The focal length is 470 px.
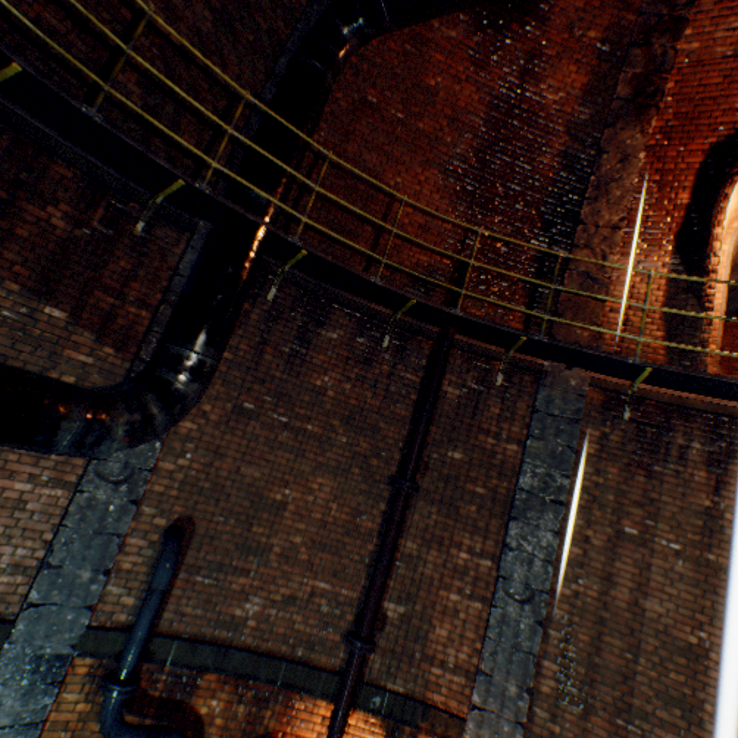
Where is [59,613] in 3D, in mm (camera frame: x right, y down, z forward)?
(-3321, 2599, 5337)

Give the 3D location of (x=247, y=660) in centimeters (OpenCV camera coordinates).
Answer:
(-152, 362, 626)

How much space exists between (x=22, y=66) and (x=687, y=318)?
331 inches

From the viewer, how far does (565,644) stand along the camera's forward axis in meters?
6.48

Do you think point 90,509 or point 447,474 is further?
point 447,474

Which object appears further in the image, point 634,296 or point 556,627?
point 634,296

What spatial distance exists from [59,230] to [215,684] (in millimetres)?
5753

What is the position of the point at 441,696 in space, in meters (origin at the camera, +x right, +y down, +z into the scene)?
(0.96, 4.25, 6.56)

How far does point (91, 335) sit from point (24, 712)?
12.9 ft

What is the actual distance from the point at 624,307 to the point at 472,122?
3790 mm

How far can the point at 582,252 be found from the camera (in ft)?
23.8

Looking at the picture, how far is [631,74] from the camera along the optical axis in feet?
21.9

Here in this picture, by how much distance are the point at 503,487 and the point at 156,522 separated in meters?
4.69

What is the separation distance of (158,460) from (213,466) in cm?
69

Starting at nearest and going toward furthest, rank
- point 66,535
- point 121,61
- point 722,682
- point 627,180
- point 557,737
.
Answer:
point 121,61
point 66,535
point 722,682
point 557,737
point 627,180

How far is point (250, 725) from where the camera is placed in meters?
6.30

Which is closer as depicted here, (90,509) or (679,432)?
(90,509)

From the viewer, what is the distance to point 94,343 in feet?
18.1

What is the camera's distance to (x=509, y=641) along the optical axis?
21.1ft

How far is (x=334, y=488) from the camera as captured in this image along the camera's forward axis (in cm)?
685

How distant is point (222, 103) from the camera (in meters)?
6.05

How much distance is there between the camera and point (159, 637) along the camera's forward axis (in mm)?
5919

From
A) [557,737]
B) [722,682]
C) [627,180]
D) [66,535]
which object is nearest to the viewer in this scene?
[66,535]
